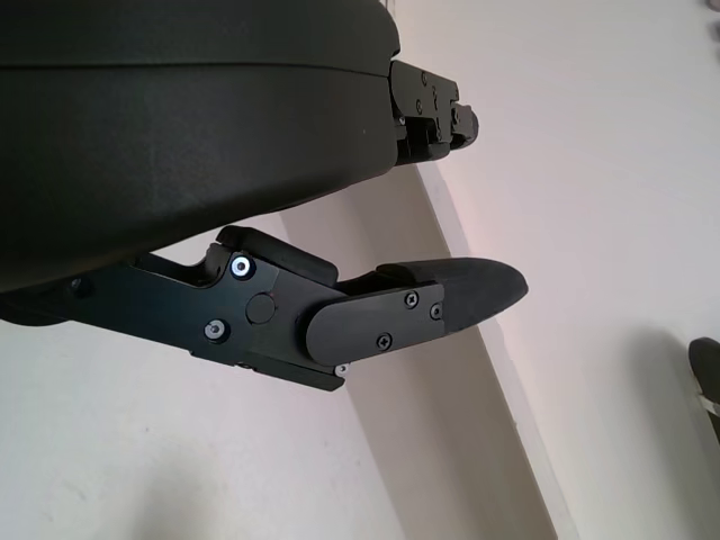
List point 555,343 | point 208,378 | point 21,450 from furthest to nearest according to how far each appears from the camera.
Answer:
point 555,343
point 208,378
point 21,450

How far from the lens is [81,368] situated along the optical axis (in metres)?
0.249

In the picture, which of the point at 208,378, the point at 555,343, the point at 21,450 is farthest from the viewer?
the point at 555,343

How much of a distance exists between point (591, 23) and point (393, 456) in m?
0.598

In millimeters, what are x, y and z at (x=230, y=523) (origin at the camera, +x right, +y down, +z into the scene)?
(-95, 188, 319)

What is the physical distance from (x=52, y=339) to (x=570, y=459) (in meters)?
0.526

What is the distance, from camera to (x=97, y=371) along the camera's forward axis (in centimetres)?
25.8

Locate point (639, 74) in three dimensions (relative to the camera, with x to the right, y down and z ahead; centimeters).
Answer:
(37.2, -25.5, 58.2)

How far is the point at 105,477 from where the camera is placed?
237 millimetres

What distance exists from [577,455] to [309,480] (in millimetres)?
320

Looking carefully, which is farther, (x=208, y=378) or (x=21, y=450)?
(x=208, y=378)

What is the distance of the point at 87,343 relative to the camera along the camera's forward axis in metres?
0.258

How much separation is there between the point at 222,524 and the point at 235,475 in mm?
38

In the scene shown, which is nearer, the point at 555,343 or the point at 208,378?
the point at 208,378

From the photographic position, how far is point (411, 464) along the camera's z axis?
1.500 ft

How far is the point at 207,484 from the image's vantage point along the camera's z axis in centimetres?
31.2

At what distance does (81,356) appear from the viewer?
0.825 feet

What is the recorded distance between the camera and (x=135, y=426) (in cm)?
27.0

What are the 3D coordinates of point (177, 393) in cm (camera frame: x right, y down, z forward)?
(-13.2, 9.1, 31.6)

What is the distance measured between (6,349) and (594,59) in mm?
672

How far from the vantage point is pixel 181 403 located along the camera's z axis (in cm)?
31.6
